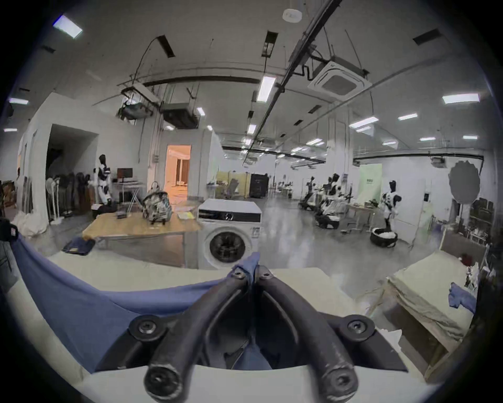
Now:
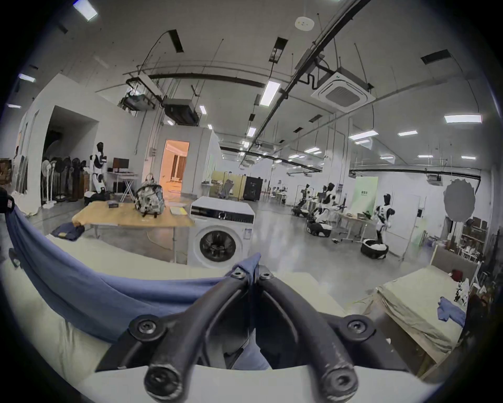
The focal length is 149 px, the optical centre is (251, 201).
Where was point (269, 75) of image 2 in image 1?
[263, 70]
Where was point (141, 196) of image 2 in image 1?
[148, 204]
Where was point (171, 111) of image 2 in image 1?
[170, 116]
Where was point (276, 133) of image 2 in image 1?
[277, 128]
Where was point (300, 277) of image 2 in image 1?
[310, 272]
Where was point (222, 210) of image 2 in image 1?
[228, 211]
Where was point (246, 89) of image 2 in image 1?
[241, 86]
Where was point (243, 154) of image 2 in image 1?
[245, 152]
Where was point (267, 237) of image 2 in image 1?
[276, 233]
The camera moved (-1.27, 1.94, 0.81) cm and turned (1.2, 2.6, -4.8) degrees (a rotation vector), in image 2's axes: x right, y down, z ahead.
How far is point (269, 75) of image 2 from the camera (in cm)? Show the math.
Same point in image 1: (263, 70)
Lens distortion: too large to triangulate
Depth by eye ~ 296.2 cm
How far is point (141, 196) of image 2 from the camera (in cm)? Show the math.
Same point in image 1: (148, 204)
Lens distortion: too large to triangulate
Depth by eye ~ 101.8 cm
